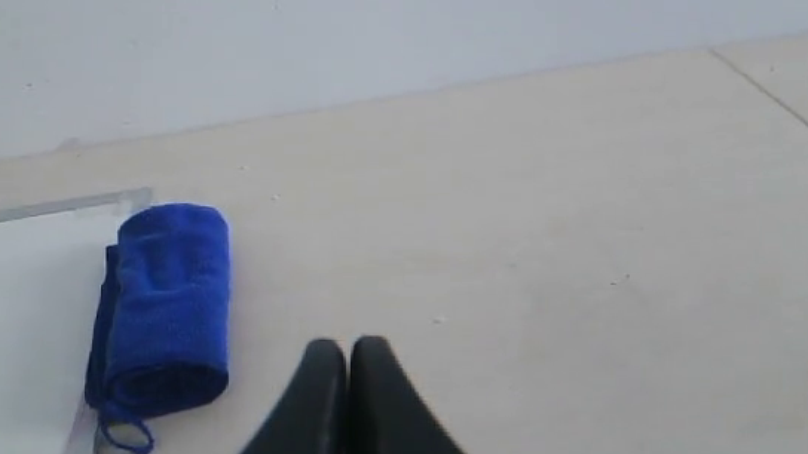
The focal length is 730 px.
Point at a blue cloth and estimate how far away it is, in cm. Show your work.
Position in the image: (167, 301)
Opposite edges: (93, 330), (229, 333)
Size in the image = √((229 - 93)² + (333 - 330)²) = 136 px
True size ≈ 8.0 cm
Distance = focal length · true size / size in the image = 730 · 8.0 / 136 = 42.9 cm
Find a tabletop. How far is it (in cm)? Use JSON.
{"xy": [773, 97], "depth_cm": 59.1}
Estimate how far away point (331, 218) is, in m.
0.53
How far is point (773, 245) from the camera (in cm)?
44.4
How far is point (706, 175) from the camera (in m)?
0.51
